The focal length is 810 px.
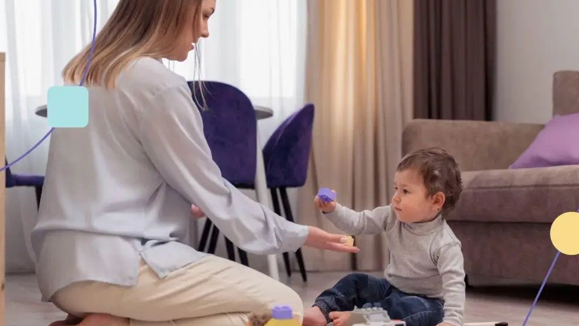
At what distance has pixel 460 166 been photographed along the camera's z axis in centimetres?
304

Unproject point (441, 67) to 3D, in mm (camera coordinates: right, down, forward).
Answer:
(801, -504, 4229)

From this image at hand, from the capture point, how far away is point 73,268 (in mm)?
1562

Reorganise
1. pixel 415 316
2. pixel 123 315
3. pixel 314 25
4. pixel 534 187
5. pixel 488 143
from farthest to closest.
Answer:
pixel 314 25 > pixel 488 143 > pixel 534 187 > pixel 415 316 > pixel 123 315

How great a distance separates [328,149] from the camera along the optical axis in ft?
13.6

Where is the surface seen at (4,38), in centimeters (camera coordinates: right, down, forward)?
(-138, -61, 393)

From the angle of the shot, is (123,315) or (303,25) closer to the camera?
(123,315)

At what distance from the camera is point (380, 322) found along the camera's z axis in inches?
50.3

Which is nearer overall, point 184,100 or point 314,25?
point 184,100

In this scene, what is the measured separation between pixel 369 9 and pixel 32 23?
169cm

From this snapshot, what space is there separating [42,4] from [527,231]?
2.60 m

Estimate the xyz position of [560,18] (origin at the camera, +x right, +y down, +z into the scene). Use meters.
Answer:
(1.30, -0.69, 3.83)

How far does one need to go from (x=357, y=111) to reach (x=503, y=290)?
58.1 inches

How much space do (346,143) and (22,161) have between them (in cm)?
161

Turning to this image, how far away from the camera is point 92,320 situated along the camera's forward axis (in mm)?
1597

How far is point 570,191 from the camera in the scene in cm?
236

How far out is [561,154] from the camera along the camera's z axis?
2.85 meters

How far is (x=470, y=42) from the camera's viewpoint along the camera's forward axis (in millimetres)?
4252

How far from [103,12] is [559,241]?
3155 mm

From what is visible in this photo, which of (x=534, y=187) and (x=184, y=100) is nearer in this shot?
(x=184, y=100)

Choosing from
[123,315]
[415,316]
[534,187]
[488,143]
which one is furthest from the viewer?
[488,143]

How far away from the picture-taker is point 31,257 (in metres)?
3.89

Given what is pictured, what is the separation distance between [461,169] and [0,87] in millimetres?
2022
